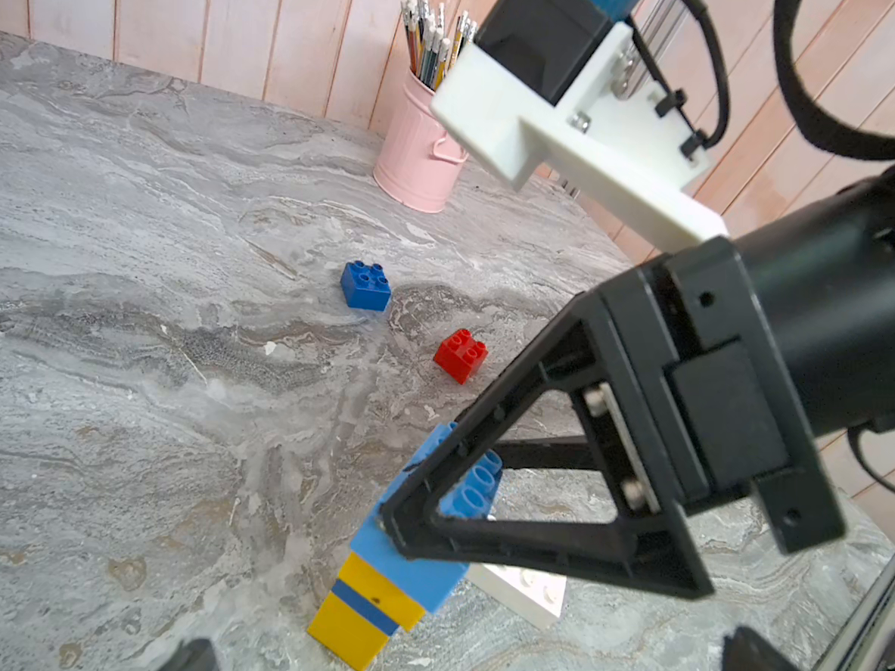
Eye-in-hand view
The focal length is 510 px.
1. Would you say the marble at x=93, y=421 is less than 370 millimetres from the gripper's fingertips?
Yes
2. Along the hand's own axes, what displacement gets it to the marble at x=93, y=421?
188 millimetres to the left; 50 millimetres down; 152 millimetres forward
